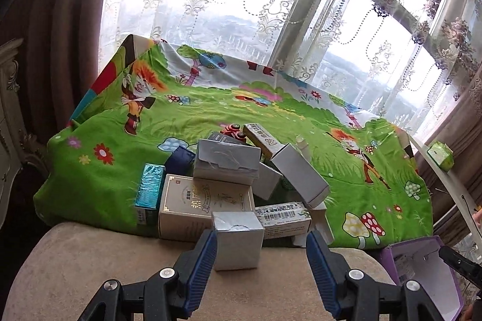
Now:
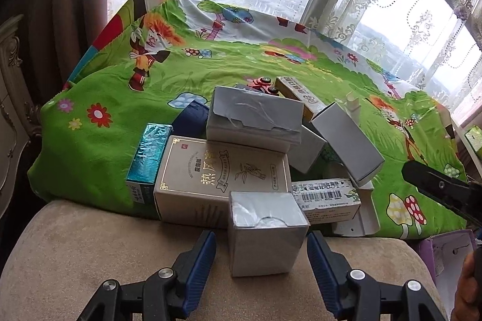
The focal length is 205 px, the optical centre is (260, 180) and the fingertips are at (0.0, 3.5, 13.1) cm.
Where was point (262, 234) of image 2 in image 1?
[236, 236]
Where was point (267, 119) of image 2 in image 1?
[235, 162]
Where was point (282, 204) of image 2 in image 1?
[247, 218]
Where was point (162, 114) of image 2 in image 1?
[155, 156]
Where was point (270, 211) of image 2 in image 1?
[239, 222]
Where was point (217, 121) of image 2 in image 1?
[201, 164]
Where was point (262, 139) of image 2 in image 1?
[232, 176]
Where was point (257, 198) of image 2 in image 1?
[230, 215]
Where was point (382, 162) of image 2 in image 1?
[325, 188]
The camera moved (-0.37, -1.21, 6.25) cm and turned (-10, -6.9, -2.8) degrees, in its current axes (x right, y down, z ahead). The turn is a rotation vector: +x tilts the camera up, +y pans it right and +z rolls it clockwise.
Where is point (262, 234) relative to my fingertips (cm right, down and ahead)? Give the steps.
In image 1: (236, 236)
Lens distortion: small
Without the rotation = (236, 236) rotated by (10, 6.9, 2.8) degrees = (259, 198)
Shift in y = 198 - 234 = -36 px
Pixels from centre = 198 - 180 = 18 px
Depth = (focal length × move down - pixels from centre × move ahead) / shift = (205 × (-1.21) - 18 × 6.25) / (-36) = (-248.05 - 112.5) / (-36) = -360.55 / (-36) = 10.0 cm
Right of the camera = (x - centre x) × depth / focal length = (262 - 260) × 10.0 / 205 = 0.1 cm
Down from the camera = (y - centre y) × depth / focal length = (234 - 180) × 10.0 / 205 = 2.6 cm
From the fingertips = (right, down, depth) - fingertips = (0.1, 2.6, 10.0) - (0.0, 3.5, 13.1) = (0.1, -0.9, -3.1) cm
Between the fingers? maybe
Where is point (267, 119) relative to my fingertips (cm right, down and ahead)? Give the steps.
In image 1: (235, 162)
Lens distortion: small
Without the rotation = (235, 162) rotated by (10, 6.9, 2.8) degrees = (261, 125)
Shift in x = 261 - 267 = -6 px, too small to triangulate
Estimated depth ≈ 13.3 cm
Right of the camera = (x - centre x) × depth / focal length = (267 - 260) × 13.3 / 205 = 0.5 cm
Down from the camera = (y - centre y) × depth / focal length = (119 - 180) × 13.3 / 205 = -4.0 cm
From the fingertips = (right, down, depth) - fingertips = (0.5, -4.0, 13.3) - (0.0, 3.5, 13.1) = (0.5, -7.5, 0.2) cm
Between the fingers? no
